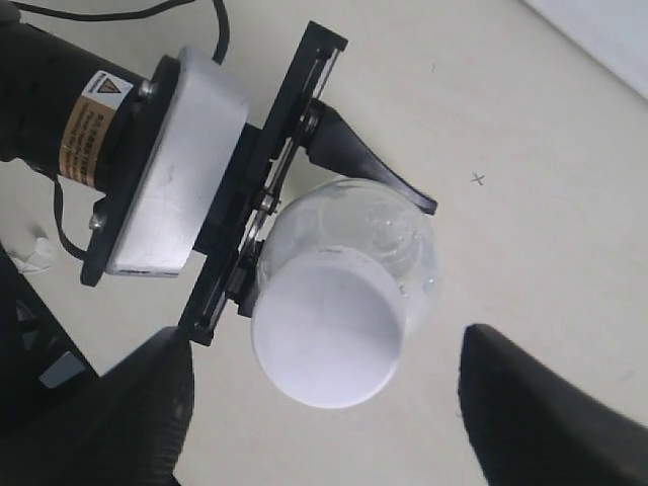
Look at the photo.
With respect to the fingers, the small pencil cross at pixel (479,180) is located on the right.
From the fingertips, the distance to the bottle cap at pixel (326,328) comes to 0.009 m.
Along where the gripper points, the separation between its tips and the small pencil cross at pixel (479,180) is 0.224 m.
